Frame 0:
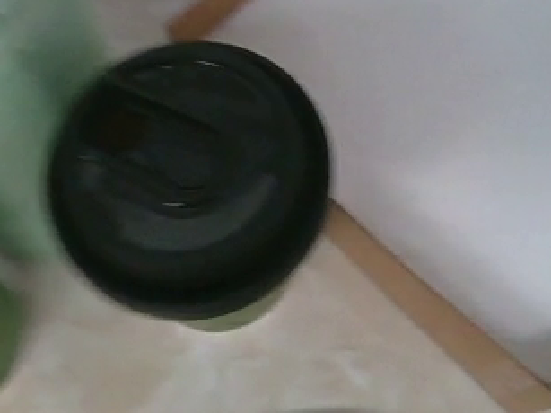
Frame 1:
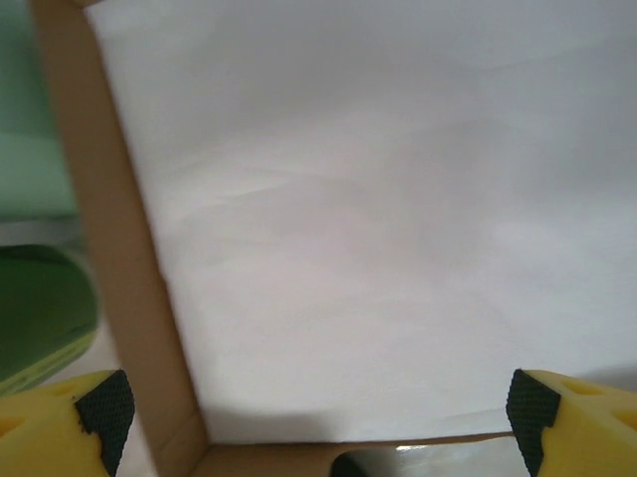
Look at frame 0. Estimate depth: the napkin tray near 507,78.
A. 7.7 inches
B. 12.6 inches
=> B.
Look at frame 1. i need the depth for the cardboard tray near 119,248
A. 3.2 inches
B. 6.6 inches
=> B.
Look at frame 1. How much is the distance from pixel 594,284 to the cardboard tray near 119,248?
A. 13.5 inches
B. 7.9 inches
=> B.
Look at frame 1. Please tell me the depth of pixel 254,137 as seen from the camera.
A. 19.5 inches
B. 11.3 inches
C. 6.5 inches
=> C.
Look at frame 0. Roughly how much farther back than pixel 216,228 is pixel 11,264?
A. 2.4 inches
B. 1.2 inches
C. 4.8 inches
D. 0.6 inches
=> C.
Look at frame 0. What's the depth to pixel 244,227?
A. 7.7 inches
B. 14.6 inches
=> A.
